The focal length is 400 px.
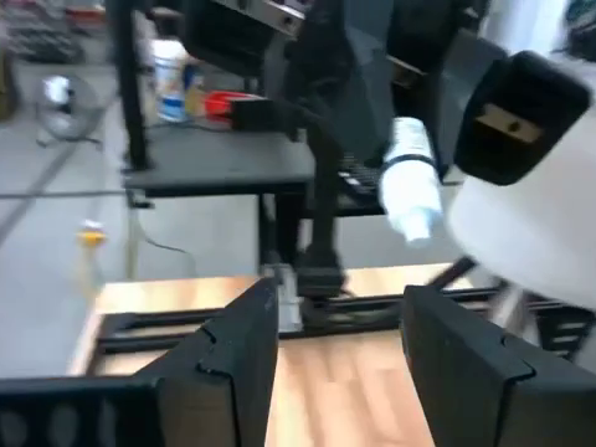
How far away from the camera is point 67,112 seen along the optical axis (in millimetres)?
3952

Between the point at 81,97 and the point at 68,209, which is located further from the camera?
the point at 81,97

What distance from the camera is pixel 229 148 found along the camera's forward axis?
1.070m

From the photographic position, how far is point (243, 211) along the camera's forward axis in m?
2.602

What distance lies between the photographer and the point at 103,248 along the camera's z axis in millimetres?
2310

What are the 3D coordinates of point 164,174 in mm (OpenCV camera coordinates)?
(-308, -113, 936)

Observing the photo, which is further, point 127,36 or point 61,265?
point 61,265

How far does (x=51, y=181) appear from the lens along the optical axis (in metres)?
2.961

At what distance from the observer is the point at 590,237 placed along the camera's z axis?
393 millimetres

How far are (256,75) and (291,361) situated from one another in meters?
0.572

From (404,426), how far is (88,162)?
336.5 cm

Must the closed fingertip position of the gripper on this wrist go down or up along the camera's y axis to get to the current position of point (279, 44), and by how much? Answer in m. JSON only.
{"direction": "up", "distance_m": 0.102}

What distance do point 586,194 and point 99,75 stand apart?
204.70 inches

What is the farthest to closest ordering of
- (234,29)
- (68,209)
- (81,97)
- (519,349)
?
(81,97), (68,209), (234,29), (519,349)

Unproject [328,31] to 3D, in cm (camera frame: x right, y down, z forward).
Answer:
(1.2, -7.8, 16.3)

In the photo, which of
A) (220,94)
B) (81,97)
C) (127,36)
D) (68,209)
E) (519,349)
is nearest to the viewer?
(519,349)

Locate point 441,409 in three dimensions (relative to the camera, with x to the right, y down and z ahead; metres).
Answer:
(0.030, 0.039, 0.083)

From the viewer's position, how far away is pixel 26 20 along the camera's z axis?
4201 millimetres

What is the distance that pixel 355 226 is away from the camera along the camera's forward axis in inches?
94.14

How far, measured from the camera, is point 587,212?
1.270ft

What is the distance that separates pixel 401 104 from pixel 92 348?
2.188 ft

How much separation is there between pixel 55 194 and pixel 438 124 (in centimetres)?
320.1

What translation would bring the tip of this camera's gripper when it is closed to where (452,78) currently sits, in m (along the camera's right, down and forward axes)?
(0.049, -0.078, 0.050)

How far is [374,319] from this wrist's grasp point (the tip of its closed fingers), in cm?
66.2

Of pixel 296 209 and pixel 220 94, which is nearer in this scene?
pixel 296 209

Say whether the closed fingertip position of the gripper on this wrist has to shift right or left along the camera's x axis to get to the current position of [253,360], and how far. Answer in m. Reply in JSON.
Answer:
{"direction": "left", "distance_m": 0.021}

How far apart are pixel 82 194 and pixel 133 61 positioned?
7.530 ft
